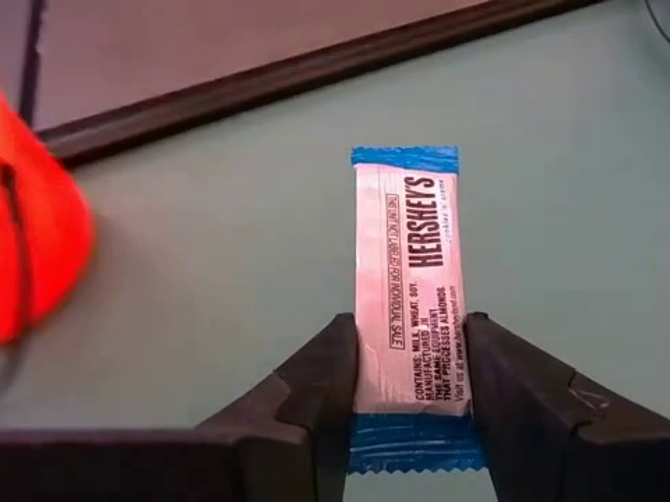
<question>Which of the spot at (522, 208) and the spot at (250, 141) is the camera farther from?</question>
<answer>the spot at (250, 141)</answer>
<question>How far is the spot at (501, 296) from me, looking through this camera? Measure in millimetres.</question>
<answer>291 millimeters</answer>
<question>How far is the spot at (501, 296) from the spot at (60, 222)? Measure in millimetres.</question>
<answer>301 millimeters</answer>
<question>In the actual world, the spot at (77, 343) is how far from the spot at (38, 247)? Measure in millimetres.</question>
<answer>72 millimeters</answer>
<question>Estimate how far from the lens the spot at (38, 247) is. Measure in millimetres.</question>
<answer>303 millimeters</answer>
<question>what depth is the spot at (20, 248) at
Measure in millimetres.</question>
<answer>290 millimeters</answer>
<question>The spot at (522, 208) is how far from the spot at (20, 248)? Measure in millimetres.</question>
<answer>331 millimeters</answer>
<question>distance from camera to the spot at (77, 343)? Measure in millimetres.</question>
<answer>328 millimeters</answer>
